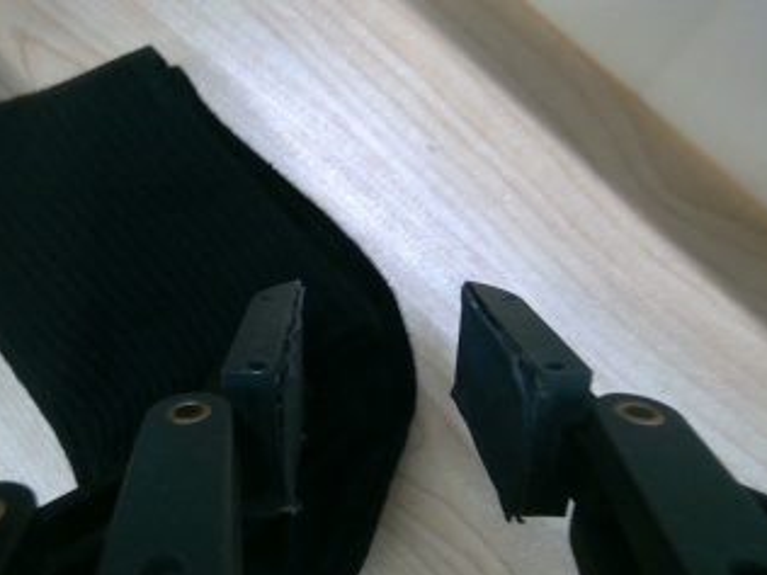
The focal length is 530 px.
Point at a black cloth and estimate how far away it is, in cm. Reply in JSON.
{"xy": [112, 226], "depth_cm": 12.3}
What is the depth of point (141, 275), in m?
0.121
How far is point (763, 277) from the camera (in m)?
0.132
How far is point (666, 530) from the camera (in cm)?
4.9
